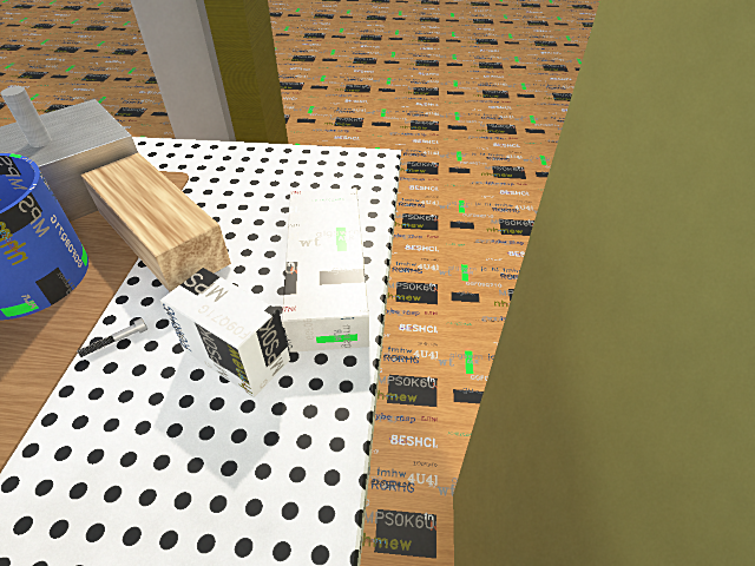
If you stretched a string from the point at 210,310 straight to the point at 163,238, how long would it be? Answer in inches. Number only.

4

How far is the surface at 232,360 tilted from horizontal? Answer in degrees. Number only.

90

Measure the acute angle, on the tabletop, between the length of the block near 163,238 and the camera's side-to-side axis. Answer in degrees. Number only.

47

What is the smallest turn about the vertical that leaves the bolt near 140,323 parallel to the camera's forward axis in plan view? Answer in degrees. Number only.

54

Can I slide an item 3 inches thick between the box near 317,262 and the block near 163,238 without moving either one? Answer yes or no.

No.

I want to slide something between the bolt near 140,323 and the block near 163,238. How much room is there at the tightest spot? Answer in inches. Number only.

1

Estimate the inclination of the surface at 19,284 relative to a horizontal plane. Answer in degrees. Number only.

89

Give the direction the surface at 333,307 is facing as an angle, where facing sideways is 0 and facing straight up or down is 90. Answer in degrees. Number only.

90

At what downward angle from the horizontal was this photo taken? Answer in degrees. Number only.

46

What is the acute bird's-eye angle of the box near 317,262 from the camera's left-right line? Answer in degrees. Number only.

85

